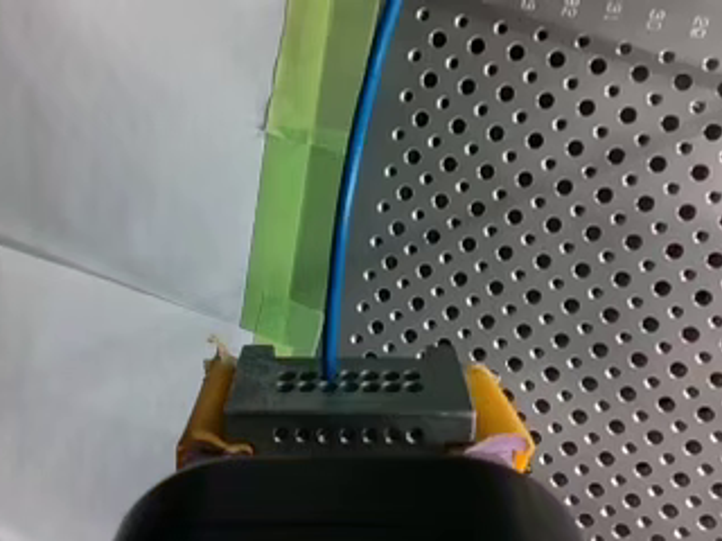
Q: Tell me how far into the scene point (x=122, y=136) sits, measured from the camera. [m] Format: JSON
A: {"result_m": 0.412}
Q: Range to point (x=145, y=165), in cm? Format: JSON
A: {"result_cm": 41.2}
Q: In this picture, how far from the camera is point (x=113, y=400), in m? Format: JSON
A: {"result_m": 0.457}
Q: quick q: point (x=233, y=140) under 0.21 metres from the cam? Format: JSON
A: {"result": false}
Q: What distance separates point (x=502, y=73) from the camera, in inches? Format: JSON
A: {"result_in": 13.9}
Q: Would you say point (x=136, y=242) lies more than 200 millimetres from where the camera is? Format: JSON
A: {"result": true}
